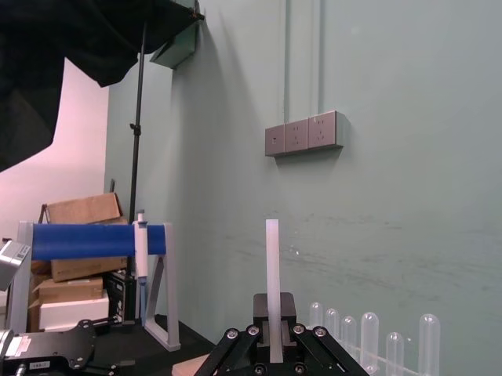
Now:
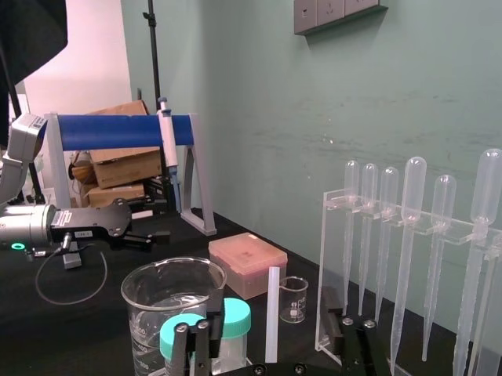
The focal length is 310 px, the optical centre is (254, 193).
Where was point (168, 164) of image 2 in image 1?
[138, 274]
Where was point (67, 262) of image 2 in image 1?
out of view
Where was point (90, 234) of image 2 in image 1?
[47, 365]
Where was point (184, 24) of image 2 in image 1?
[166, 131]
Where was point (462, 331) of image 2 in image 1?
out of view
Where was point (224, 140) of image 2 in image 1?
[194, 240]
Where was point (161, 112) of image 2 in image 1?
[137, 223]
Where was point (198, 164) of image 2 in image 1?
[167, 274]
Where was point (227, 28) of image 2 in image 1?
[205, 141]
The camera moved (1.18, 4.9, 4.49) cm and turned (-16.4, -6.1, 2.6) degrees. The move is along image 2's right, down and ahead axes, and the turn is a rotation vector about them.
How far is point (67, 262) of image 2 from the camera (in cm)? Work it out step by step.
In image 1: out of view, so can't triangulate
Estimated depth ≈ 55.0 cm
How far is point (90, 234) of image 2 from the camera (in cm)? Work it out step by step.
In image 1: (47, 365)
Lens distortion: small
Without the rotation = (47, 365) rotated by (16.4, 6.1, -2.6) degrees = (115, 263)
Disparity in y = 263 - 234 = 29 px
Pixels from centre = 263 - 193 = 70 px
Depth = (focal length · move down - pixels from centre · move ahead) / disparity = (310 · 4.9 - 70 · 4.49) / 29 = (1519 - 314.3) / 29 = 1204.7 / 29 = 41.5 cm
